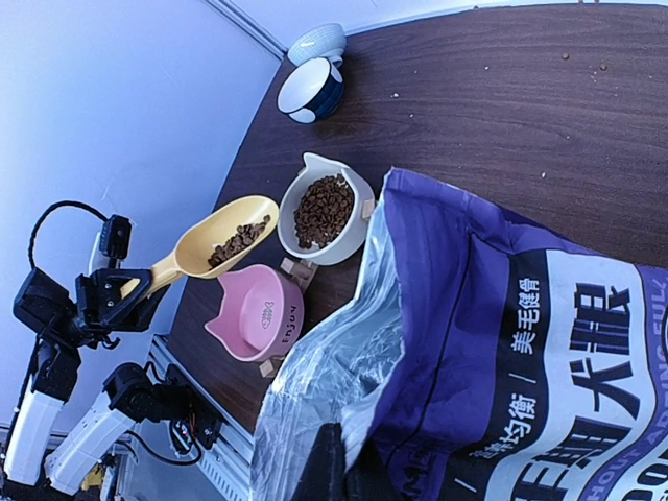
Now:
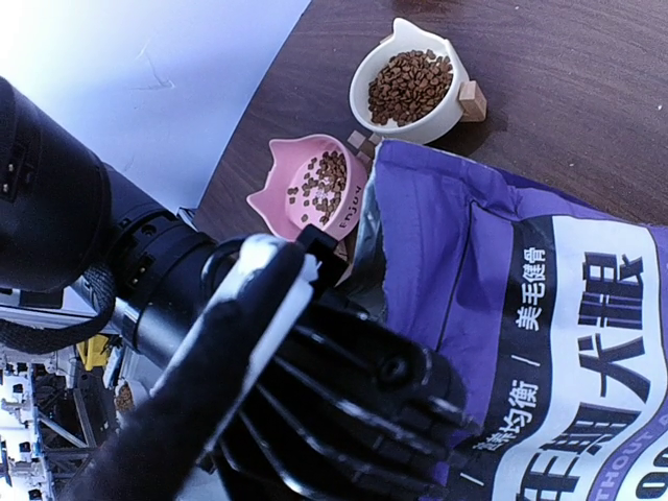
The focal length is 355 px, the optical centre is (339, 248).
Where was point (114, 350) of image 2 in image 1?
[108, 469]
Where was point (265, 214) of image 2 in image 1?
[222, 338]
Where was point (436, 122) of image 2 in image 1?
[347, 241]
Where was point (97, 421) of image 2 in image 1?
out of view
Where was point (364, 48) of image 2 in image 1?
[291, 177]
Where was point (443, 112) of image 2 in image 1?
[351, 231]
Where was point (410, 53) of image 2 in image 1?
[324, 180]
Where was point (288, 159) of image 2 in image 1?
[236, 288]
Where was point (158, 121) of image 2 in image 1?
hidden
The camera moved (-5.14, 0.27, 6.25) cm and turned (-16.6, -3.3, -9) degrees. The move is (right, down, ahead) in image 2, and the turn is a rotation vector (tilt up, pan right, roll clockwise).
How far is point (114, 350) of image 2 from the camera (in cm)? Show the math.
Same point in image 1: (108, 469)
Lens distortion: too large to triangulate
Estimated depth ≈ 77.6 cm
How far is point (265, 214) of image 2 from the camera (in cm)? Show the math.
Same point in image 1: (222, 338)
Lens distortion: too large to triangulate
Estimated depth ≈ 41.1 cm
